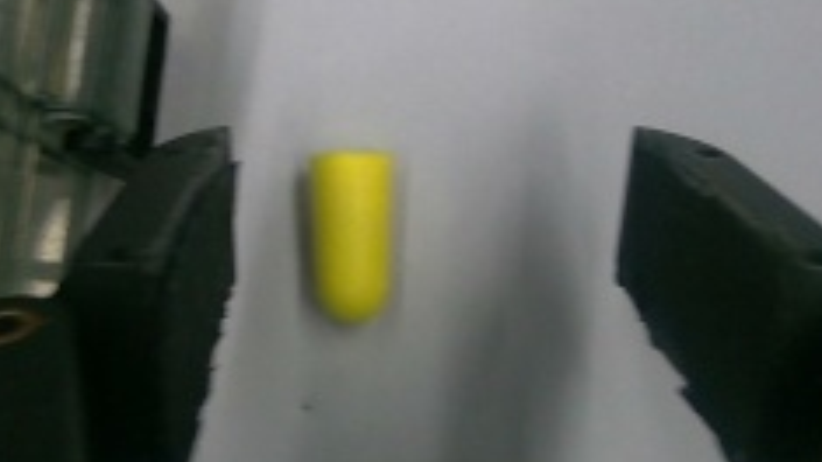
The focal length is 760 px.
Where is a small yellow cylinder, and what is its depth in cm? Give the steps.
Position in the image: (351, 176)
Edges: (351, 152), (351, 323)
Span in the image = 323 - 152 = 171 px
Real span ≈ 2.5 cm
Depth = focal length * real span / span in the image = 760 * 2.5 / 171 = 11.1 cm
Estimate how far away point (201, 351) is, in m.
0.078
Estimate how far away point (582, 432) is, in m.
0.117
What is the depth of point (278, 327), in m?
0.118
